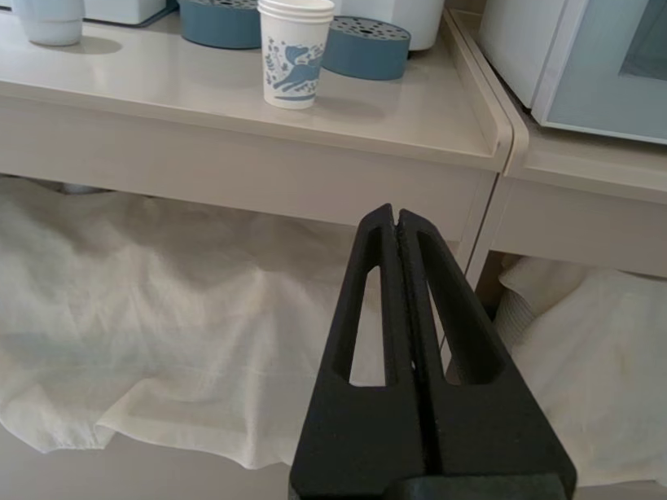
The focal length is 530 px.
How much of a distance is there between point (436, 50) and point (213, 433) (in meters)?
0.676

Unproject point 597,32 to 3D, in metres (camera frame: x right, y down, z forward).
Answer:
(0.261, -0.215, 0.516)

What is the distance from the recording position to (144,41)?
2.209 ft

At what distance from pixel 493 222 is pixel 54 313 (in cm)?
64.2

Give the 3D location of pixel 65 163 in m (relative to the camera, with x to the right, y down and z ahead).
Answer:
(-0.276, -0.090, 0.559)

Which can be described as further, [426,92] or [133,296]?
[133,296]

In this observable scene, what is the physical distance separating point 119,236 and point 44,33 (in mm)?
296

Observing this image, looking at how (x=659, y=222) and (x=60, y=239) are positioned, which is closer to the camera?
(x=659, y=222)

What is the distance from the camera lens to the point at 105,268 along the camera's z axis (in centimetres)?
78.9

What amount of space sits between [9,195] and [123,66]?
390 mm

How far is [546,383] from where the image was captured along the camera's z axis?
2.574 ft

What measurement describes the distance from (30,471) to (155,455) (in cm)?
23.4

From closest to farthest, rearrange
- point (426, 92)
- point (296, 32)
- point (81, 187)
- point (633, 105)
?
point (296, 32), point (633, 105), point (426, 92), point (81, 187)

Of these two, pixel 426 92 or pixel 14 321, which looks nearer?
pixel 426 92

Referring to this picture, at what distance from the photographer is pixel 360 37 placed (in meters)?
0.643

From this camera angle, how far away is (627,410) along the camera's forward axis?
78.7cm

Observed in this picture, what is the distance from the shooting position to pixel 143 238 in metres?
0.794

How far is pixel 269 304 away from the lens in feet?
2.520

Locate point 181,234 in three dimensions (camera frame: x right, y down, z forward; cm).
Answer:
(-22.7, -2.3, 81.1)

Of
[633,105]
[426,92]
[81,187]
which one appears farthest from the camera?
[81,187]

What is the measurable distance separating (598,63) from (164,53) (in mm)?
488

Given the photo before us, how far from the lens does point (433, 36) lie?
78.8 centimetres

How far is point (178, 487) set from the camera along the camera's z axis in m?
0.884
